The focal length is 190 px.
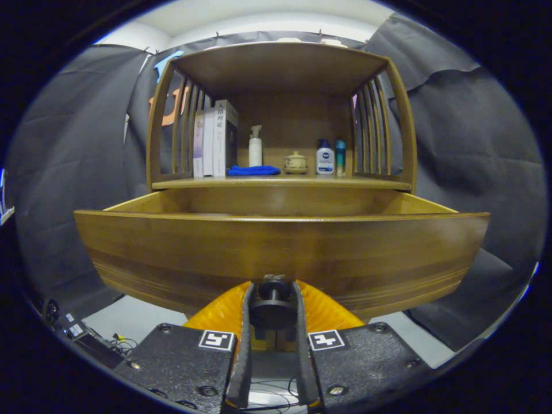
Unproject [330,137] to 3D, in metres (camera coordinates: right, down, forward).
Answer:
(0.203, -0.301, 0.628)

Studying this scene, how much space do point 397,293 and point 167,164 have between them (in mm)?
1174

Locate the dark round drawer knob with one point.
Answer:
(272, 302)

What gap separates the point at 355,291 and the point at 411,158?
314 mm

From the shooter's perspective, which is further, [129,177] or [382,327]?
[129,177]

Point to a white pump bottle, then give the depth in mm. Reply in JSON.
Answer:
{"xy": [256, 146], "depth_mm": 598}

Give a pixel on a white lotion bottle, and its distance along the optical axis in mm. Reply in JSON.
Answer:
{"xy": [325, 158], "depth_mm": 612}

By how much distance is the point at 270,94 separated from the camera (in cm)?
59.3

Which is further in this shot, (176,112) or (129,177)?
(129,177)

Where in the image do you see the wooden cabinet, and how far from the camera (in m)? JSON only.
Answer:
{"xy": [279, 115], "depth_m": 0.615}

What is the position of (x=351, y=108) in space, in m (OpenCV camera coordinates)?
(0.290, -0.442, 0.578)

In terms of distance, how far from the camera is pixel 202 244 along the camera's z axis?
152 millimetres

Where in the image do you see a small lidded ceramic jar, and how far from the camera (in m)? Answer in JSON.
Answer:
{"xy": [296, 163], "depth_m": 0.585}

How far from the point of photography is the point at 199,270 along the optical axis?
0.512 ft

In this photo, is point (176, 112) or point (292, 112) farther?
point (292, 112)

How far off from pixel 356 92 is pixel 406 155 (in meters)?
0.41

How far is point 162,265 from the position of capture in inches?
6.28

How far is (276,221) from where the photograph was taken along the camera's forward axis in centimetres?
14.5

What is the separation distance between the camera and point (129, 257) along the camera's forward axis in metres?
0.16

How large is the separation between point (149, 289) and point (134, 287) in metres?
0.03

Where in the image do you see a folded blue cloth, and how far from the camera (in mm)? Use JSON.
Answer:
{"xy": [254, 170], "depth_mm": 528}

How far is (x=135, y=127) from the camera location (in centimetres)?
85.3

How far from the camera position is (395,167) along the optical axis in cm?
87.7
